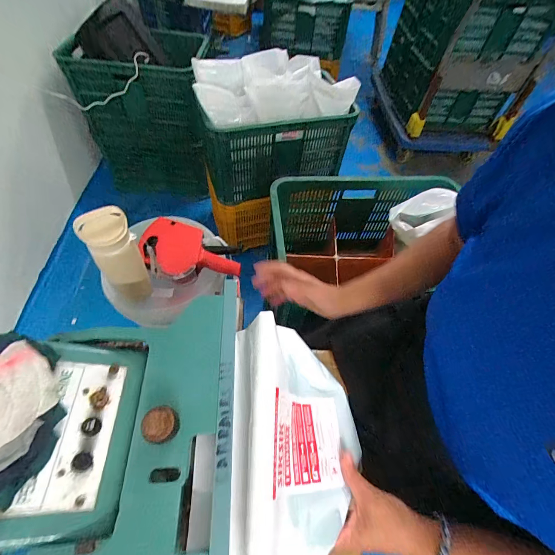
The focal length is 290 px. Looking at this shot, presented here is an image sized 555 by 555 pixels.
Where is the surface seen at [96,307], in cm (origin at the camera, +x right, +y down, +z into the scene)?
(-73.8, 12.1, 120.0)

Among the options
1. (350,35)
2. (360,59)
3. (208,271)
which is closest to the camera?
(208,271)

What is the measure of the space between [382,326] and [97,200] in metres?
1.504

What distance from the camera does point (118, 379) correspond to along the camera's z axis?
0.333m

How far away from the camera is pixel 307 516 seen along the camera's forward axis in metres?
0.294

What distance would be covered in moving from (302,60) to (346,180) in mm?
586

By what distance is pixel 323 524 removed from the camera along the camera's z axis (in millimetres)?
300

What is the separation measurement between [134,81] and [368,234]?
97.5 cm

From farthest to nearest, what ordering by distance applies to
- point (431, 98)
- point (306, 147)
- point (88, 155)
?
point (431, 98) > point (88, 155) > point (306, 147)

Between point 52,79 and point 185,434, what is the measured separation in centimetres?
137.5

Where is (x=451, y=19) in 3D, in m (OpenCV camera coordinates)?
(0.830, -1.230, 1.403)

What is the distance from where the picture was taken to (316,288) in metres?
0.445

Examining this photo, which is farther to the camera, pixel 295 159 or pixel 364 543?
pixel 295 159

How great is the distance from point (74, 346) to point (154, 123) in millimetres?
1128

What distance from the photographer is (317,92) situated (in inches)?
38.17

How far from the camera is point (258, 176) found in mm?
1081

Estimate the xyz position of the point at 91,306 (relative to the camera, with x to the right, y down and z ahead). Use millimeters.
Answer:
(-760, 118, 1198)

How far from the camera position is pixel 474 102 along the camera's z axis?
1558 mm

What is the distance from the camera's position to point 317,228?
0.928 metres

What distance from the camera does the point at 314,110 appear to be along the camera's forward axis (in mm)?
1030

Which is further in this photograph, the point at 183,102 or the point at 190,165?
the point at 190,165

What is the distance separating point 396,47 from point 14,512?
7.035ft

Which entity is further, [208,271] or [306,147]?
[306,147]
